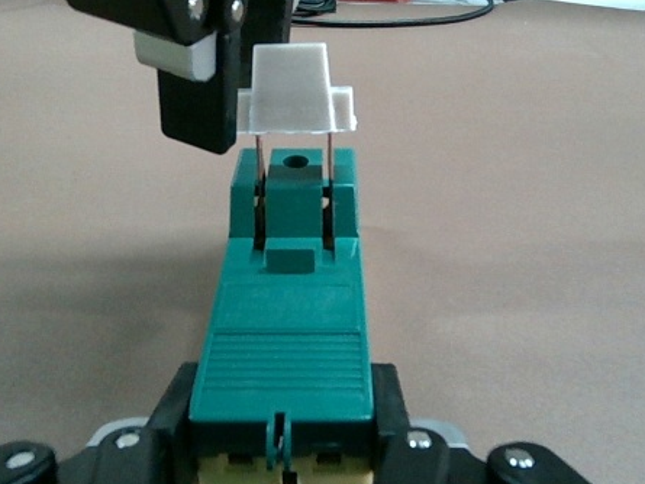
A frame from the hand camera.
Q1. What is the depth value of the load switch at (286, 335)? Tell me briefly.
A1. Looks like 5.9 inches.

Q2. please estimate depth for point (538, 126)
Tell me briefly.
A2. Point (538, 126) sits about 12.8 inches away.

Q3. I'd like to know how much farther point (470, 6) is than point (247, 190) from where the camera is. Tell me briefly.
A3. Around 14.7 inches deeper.

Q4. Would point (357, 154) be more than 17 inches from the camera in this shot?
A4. nope

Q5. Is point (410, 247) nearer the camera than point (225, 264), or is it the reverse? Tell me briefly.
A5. Point (225, 264) is closer to the camera.

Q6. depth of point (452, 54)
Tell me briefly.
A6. 17.1 inches from the camera.

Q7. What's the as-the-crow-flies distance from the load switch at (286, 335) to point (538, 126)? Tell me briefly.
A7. 9.5 inches or so.

